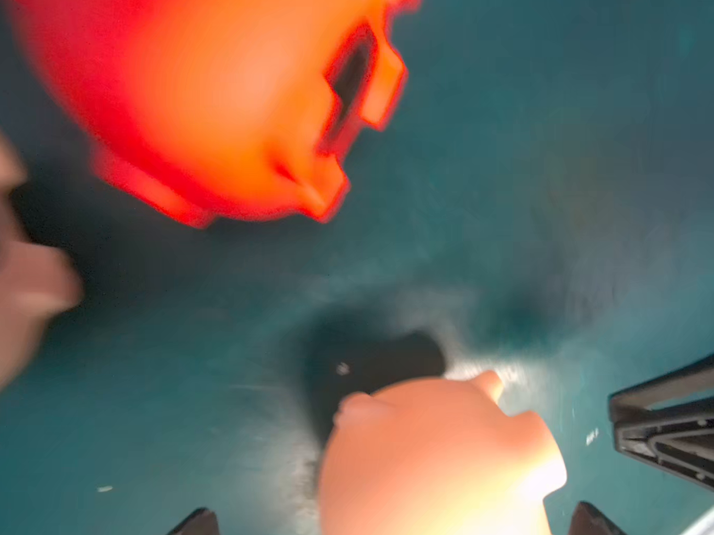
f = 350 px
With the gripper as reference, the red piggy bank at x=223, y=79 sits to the left.
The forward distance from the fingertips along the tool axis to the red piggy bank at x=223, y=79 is 0.041 m.
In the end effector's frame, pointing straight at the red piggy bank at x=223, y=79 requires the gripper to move up.
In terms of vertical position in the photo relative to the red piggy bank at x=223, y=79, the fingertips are further down.
